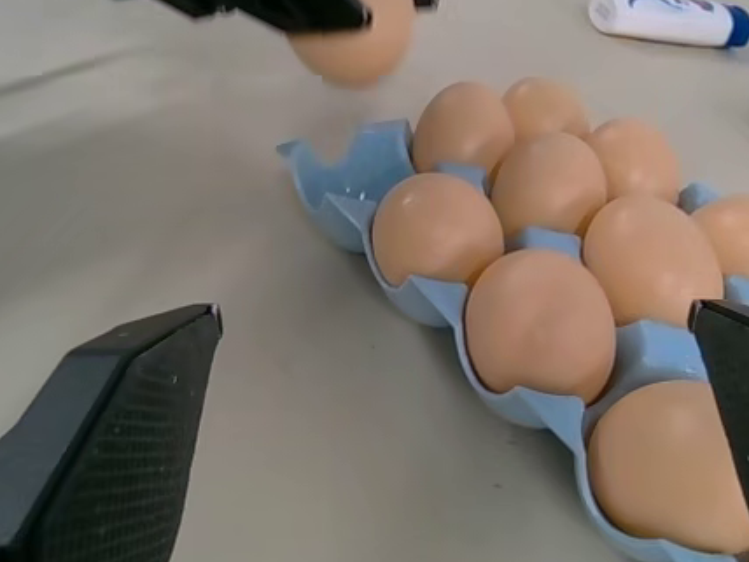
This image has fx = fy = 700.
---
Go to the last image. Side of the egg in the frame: right.
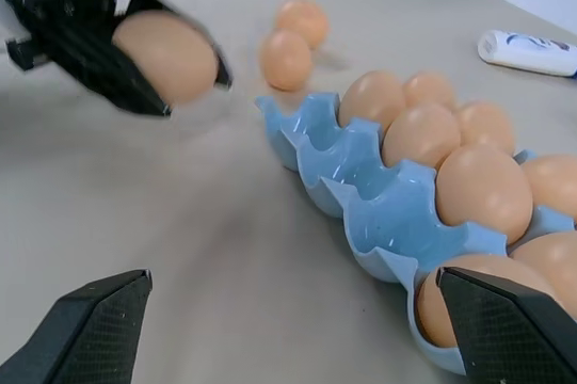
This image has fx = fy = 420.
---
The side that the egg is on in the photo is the right.
